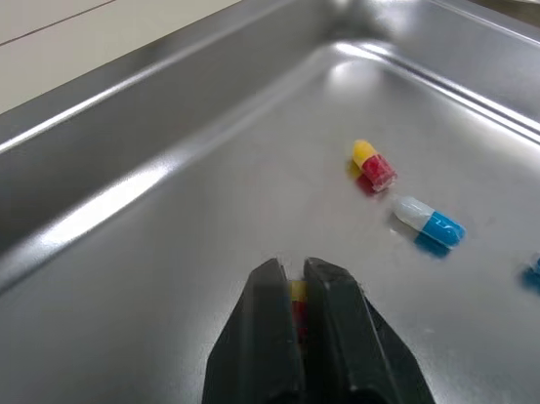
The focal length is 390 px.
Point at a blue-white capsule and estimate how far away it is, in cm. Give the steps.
Location: (415, 214)
Endpoints: (394, 201), (460, 240)
Size in the image = sqrt((460 - 394)^2 + (240 - 201)^2) = 77 px
Physical size ≈ 2.2 cm
Depth = focal length * physical size / size in the image = 390 * 2.2 / 77 = 11.1 cm
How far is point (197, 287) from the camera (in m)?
0.103
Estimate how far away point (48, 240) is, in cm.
10.6
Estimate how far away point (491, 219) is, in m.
0.124
